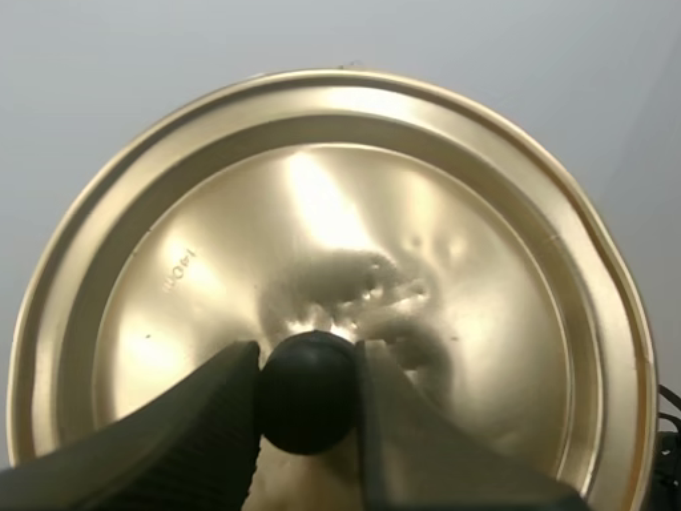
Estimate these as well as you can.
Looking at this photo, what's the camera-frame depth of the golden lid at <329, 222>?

Its depth is about 0.147 metres.

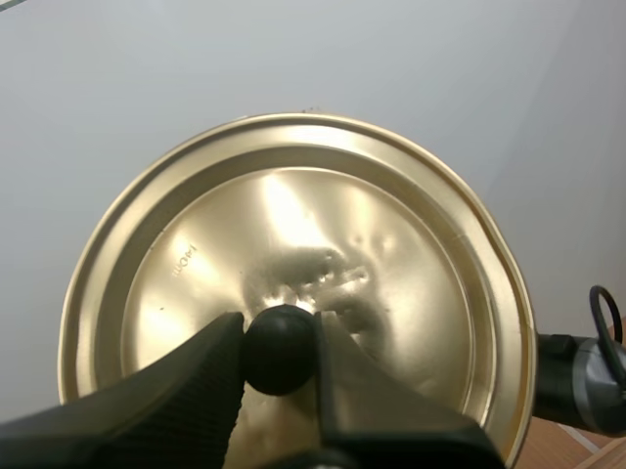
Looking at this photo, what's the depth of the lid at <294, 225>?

Its depth is about 0.147 metres.

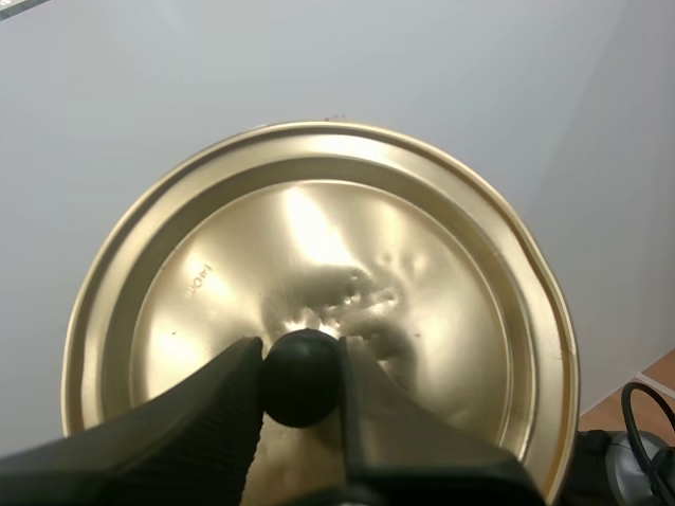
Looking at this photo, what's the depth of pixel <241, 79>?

Its depth is about 0.440 metres.

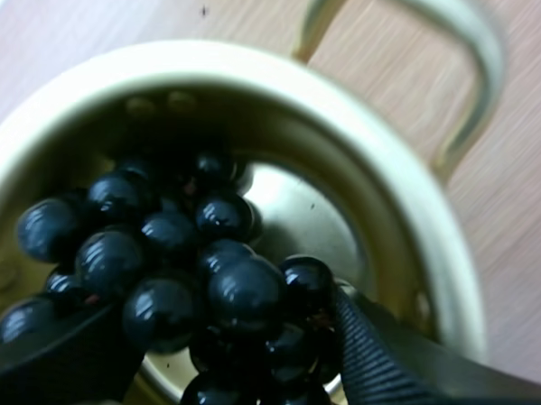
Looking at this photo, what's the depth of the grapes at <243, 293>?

Its depth is about 0.088 metres.

